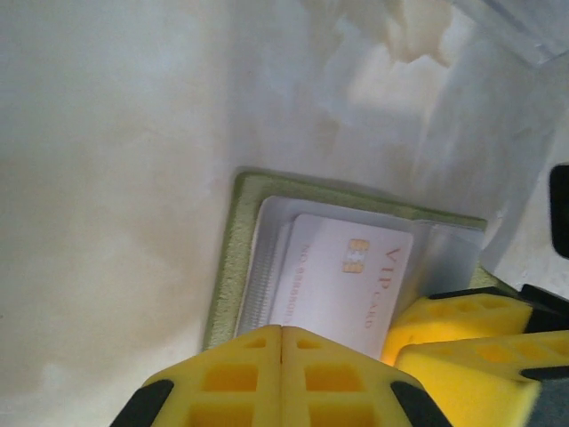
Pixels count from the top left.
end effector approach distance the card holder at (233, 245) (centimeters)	1.9
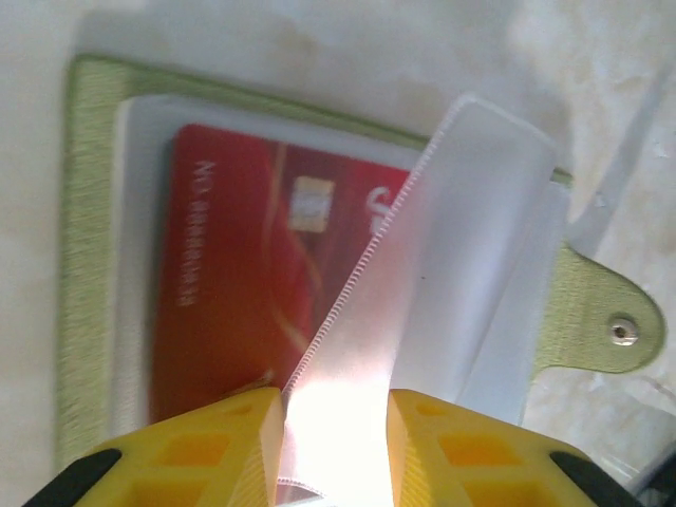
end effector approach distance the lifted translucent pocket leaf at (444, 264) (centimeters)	3.4
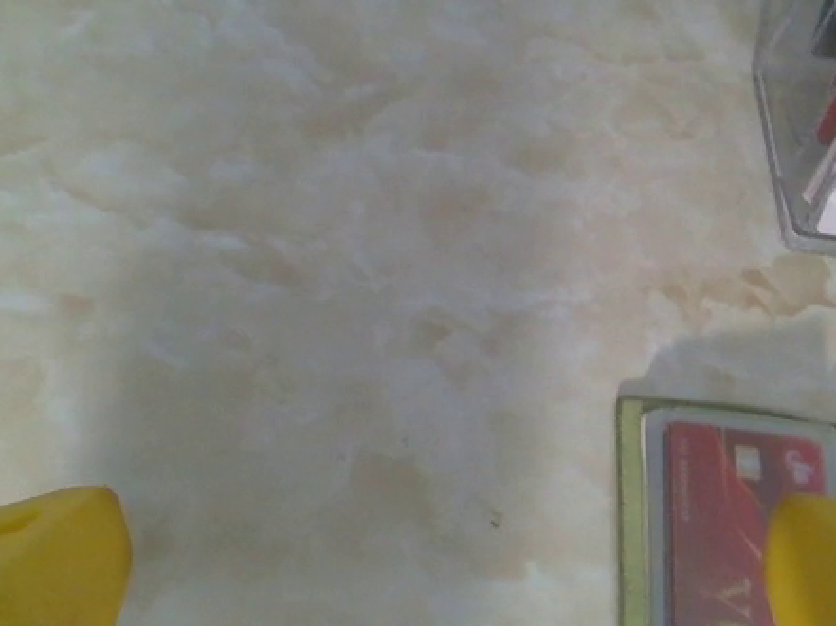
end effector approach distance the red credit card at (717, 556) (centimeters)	10.2
